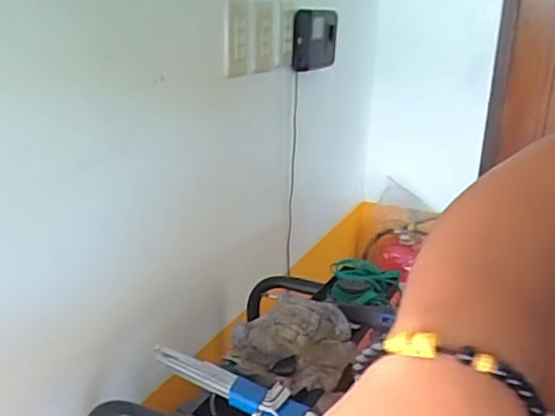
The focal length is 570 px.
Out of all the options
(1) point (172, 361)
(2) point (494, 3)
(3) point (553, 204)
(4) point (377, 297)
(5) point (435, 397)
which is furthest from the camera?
(2) point (494, 3)

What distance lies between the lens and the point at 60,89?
837 millimetres

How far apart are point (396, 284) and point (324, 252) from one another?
74.2cm

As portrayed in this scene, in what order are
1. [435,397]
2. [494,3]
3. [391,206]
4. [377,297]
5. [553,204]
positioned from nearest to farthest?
1. [435,397]
2. [553,204]
3. [377,297]
4. [494,3]
5. [391,206]

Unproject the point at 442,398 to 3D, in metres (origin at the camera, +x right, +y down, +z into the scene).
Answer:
(0.059, 0.068, 0.205)

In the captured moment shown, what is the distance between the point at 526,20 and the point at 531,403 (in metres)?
1.533

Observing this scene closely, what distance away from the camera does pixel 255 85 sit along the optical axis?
0.912 meters

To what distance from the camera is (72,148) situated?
0.973 meters

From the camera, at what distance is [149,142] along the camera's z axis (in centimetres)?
100.0

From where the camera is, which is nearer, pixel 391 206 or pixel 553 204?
pixel 553 204

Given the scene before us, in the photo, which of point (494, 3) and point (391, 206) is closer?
point (494, 3)

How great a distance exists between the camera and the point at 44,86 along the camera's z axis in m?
0.840

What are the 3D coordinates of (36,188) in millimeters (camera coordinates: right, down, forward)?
(-455, -38, 1050)

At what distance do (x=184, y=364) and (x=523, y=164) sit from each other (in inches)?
16.22

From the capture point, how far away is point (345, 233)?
5.172 ft

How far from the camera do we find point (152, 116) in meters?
0.895

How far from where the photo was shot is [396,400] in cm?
21.0

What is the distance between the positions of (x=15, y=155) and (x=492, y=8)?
1.147 m

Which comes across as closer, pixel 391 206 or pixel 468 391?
pixel 468 391

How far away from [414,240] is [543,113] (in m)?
0.567

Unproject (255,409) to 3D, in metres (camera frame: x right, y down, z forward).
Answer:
(-0.021, 0.195, 0.548)

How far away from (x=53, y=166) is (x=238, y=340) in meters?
0.546

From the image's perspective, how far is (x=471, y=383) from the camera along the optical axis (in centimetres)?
20.9
